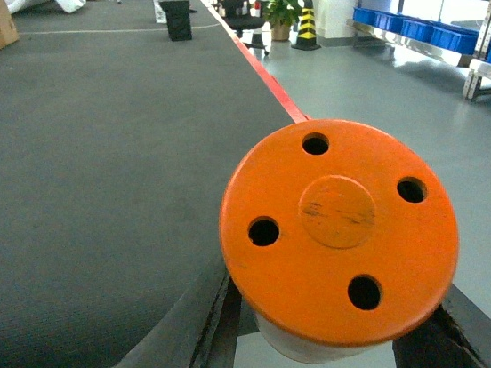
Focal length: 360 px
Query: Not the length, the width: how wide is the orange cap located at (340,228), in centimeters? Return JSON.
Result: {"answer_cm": 4}
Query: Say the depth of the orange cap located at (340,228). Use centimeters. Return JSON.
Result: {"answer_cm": 7}
